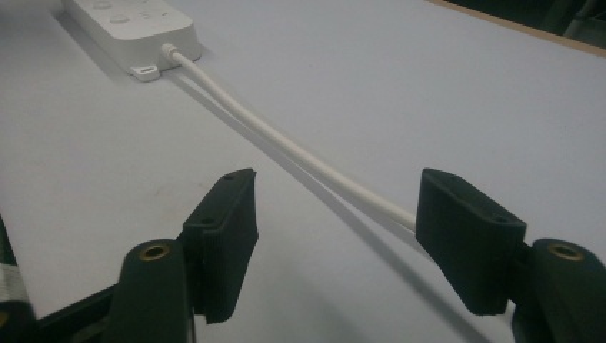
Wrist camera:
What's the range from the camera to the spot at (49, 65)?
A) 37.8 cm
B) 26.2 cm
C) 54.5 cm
B)
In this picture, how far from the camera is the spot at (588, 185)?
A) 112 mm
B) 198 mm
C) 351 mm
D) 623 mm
B)
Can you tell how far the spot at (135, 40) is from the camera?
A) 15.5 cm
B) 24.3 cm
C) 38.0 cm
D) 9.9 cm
B)
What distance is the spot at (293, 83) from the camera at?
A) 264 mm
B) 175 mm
A)
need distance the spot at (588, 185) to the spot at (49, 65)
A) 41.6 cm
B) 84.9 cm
A)
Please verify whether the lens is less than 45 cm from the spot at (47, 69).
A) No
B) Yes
B)
